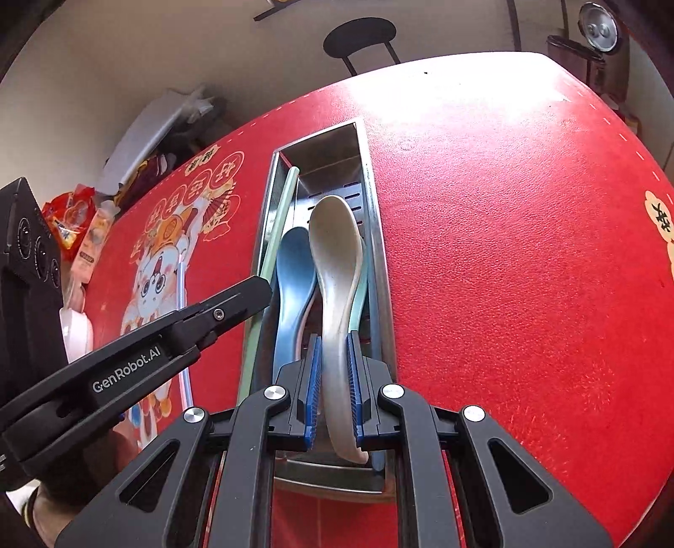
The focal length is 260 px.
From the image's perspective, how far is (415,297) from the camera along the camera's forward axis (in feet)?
0.55

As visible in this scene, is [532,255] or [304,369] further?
[532,255]

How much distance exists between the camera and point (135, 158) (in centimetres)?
65.7

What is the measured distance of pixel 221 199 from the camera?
0.33 m

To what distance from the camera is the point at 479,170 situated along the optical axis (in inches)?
7.17

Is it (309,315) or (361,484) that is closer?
(361,484)

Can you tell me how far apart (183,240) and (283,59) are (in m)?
0.97

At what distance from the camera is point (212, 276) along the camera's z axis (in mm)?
265

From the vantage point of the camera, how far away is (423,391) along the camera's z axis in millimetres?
141

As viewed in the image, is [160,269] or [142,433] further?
[160,269]

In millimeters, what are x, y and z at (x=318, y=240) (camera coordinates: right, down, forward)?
(-8, -24, 153)

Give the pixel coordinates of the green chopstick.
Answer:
[280,211]

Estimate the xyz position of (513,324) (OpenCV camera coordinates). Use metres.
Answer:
(0.113, 0.027, 0.132)

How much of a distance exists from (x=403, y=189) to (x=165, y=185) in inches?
21.77

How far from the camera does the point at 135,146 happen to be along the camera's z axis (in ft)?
2.35

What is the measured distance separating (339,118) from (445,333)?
0.947 feet

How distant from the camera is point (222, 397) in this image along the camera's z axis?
0.20 meters

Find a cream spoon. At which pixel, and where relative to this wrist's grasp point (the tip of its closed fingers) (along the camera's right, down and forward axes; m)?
[335,240], offset (0.001, -0.059, 0.016)

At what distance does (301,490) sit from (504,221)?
0.22 m

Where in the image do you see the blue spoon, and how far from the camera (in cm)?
[295,270], 18.8 cm
